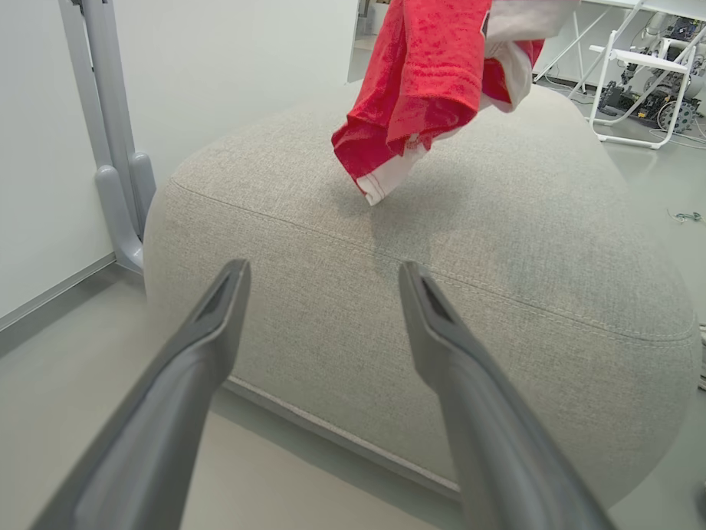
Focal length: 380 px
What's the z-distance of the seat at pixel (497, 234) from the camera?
33.0 cm
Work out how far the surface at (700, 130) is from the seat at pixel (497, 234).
321.1 cm
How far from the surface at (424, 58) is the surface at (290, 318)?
23.6 cm
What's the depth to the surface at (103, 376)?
52.4 cm
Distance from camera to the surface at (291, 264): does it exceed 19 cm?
yep
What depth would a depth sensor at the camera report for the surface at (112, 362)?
54.6 cm
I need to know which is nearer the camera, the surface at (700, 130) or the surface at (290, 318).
the surface at (290, 318)
